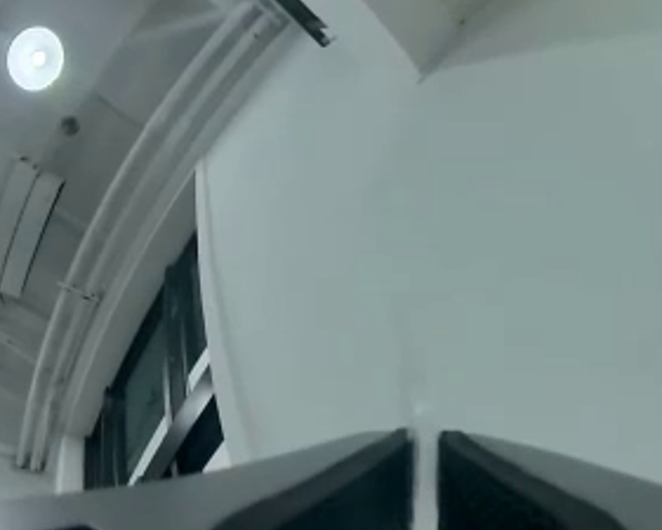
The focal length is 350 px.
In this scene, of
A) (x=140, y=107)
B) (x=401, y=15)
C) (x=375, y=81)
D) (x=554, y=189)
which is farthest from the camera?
(x=140, y=107)

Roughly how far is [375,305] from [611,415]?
0.49 meters

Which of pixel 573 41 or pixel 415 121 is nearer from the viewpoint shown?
pixel 573 41

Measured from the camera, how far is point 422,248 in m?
0.71

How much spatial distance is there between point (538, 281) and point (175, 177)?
11.420 ft

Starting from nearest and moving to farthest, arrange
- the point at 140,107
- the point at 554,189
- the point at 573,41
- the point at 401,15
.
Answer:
the point at 554,189, the point at 573,41, the point at 401,15, the point at 140,107

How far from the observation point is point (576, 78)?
58.3 cm

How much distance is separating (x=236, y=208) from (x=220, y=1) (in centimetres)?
214.5

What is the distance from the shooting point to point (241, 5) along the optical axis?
263.8 centimetres

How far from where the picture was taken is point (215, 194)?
83.06 inches

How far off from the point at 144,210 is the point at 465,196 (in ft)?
11.63

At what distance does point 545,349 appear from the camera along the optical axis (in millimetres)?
446

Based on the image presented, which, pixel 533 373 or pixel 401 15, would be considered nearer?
pixel 533 373

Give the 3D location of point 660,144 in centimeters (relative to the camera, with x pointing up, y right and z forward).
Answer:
(20.4, 52.8, 40.2)

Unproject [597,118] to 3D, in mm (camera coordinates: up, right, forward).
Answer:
(283, 485, 512)

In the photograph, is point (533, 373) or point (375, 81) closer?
point (533, 373)

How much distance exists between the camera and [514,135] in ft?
2.13

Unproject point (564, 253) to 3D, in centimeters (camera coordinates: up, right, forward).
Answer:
(1.7, 36.2, 47.6)

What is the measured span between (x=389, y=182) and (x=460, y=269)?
367 millimetres

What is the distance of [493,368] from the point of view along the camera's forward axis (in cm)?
49.8

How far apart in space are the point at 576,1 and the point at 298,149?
113.8 cm

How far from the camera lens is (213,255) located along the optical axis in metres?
1.66

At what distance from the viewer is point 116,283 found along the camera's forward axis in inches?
143.39
